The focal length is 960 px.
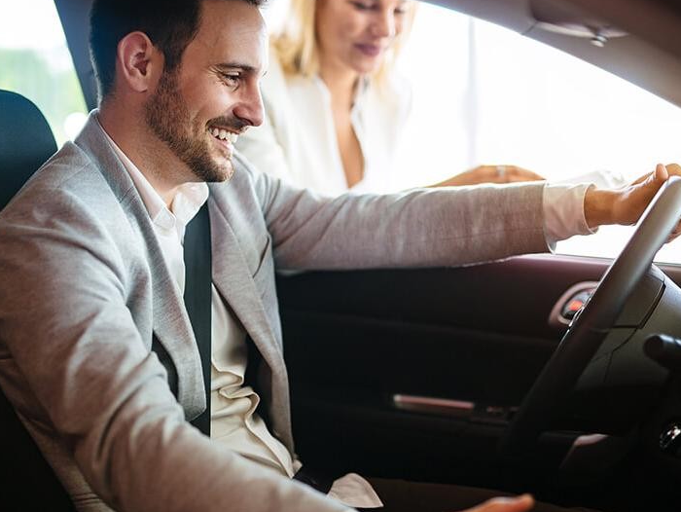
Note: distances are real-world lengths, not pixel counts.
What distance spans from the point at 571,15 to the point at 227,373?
742 mm

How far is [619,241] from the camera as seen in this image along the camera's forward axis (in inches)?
72.2

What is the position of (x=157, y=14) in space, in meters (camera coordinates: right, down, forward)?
(-0.26, -0.34, 1.36)

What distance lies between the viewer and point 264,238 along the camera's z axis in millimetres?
1622

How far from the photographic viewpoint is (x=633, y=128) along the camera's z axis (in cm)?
228

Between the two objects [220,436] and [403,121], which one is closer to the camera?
[220,436]

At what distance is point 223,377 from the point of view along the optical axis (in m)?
1.50

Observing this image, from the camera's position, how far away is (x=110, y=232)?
124 centimetres

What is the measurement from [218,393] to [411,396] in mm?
445

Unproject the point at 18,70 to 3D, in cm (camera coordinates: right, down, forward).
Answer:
(-109, -63, 326)

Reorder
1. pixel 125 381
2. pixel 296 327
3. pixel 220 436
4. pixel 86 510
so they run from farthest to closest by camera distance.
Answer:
pixel 296 327 > pixel 220 436 > pixel 86 510 > pixel 125 381

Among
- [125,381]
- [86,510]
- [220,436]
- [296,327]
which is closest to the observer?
[125,381]

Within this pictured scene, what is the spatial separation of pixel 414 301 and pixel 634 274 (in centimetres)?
66

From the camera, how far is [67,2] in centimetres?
163

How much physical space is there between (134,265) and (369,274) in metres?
0.63

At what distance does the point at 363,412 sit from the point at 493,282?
13.3 inches

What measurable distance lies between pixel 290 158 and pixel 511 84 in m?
0.91

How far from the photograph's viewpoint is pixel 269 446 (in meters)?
1.49

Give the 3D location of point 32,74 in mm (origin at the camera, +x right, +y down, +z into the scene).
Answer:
(-1018, -600, 3177)

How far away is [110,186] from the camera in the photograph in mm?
1305

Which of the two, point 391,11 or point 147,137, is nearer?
point 147,137

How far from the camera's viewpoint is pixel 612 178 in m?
1.70

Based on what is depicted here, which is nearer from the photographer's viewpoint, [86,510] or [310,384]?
[86,510]
